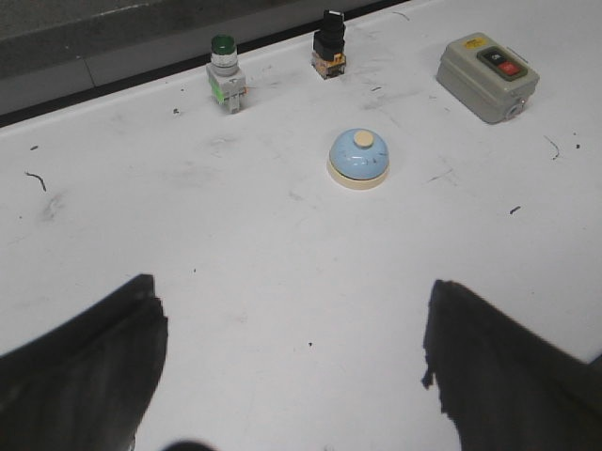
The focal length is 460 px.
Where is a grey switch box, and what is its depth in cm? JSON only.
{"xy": [480, 70], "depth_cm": 50.2}
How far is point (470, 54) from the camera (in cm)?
51.5
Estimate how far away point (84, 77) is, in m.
0.50
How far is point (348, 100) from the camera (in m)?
0.54
